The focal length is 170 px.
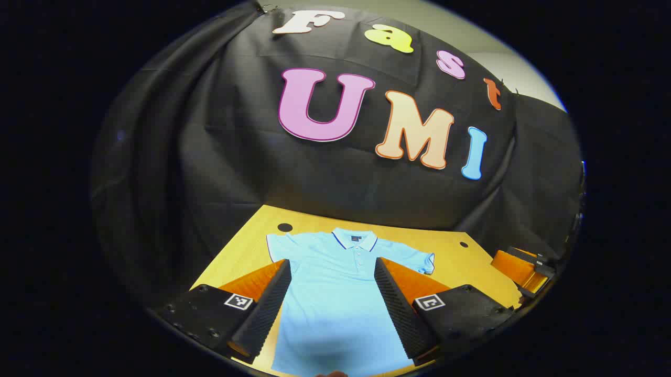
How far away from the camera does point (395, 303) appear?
8.1 cm

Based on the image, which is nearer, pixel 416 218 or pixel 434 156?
pixel 434 156

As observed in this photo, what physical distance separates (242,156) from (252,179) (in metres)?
0.10

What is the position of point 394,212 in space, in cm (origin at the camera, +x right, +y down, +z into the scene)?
(24.1, 9.3, 65.2)

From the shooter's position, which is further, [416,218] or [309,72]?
[416,218]

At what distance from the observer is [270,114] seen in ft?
1.51

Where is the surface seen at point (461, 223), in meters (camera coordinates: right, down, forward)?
(0.656, 0.180, 0.682)

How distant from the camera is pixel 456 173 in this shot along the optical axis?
22.60 inches

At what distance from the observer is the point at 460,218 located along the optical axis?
670 millimetres

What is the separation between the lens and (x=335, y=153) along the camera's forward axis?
542 mm

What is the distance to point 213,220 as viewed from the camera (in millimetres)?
566

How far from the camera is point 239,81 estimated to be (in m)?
0.38

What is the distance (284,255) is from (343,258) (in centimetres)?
16.7

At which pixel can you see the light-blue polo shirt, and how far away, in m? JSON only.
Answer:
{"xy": [335, 293], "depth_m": 0.304}

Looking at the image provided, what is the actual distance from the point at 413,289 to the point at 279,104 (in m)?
0.58

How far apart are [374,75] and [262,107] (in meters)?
0.39

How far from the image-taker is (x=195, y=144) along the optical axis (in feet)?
1.47

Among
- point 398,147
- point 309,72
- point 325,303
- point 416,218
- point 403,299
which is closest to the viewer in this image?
point 403,299
